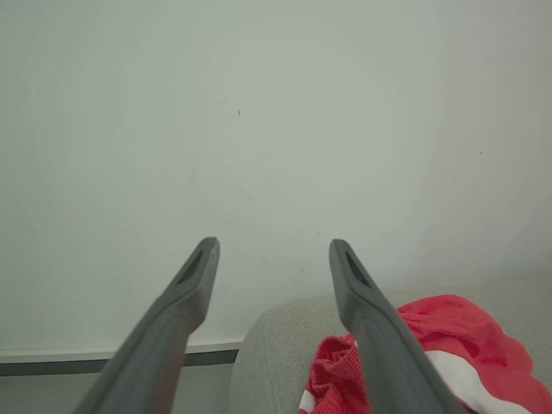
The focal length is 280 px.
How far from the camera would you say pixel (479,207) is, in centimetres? around 67.0 centimetres
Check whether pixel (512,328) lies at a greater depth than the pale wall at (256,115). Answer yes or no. no
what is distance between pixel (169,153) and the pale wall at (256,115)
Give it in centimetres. around 17.7 centimetres
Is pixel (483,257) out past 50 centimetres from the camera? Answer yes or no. yes
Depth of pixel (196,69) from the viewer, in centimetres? around 50.5 centimetres
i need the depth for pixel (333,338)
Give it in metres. around 0.271 metres
